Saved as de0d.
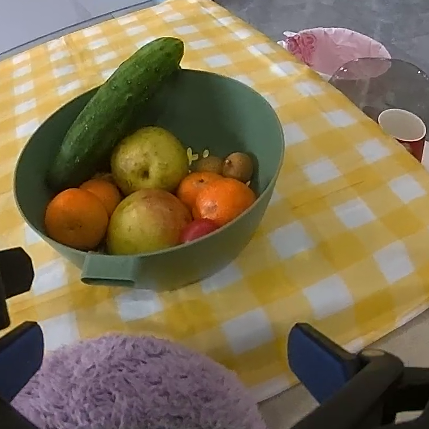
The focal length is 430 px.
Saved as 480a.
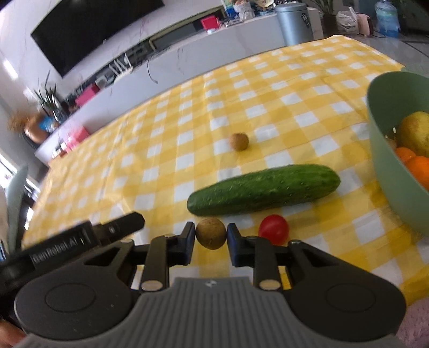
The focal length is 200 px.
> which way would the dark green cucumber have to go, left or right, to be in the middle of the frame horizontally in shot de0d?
Right
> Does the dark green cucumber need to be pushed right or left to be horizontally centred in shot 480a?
Left
